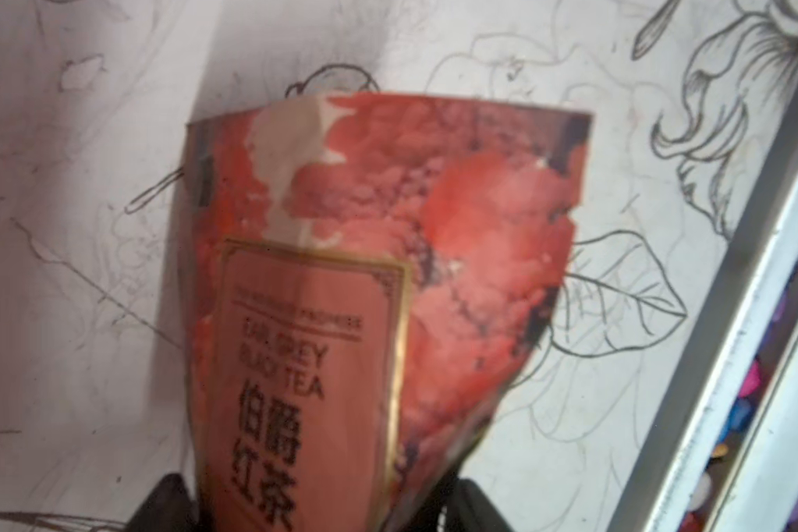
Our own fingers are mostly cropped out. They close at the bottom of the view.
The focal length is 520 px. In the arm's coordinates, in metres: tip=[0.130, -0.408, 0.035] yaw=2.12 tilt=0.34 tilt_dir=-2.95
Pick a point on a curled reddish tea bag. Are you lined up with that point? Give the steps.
Curled reddish tea bag: at (375, 254)
Spot straight below the gripper: (322, 506)
Error right in the picture ≈ 0.004 m
Error up in the picture ≈ 0.049 m
Picture right, in the arm's axes = (cos(yaw), sin(yaw)) = (cos(2.12), sin(2.12)) = (-0.522, 0.853)
Picture up, in the arm's axes = (-sin(yaw), cos(yaw)) = (-0.853, -0.522)
Move = error right × picture right + error up × picture up = 0.004 × (-0.522, 0.853) + 0.049 × (-0.853, -0.522) = (-0.044, -0.022) m
Target = tip + move = (0.130, -0.408) + (-0.044, -0.022) = (0.086, -0.430) m
Length of the move = √((-0.044)² + (-0.022)²) = 0.049 m
Lined up (within 0.02 m)? 0.049 ≥ 0.02, so no
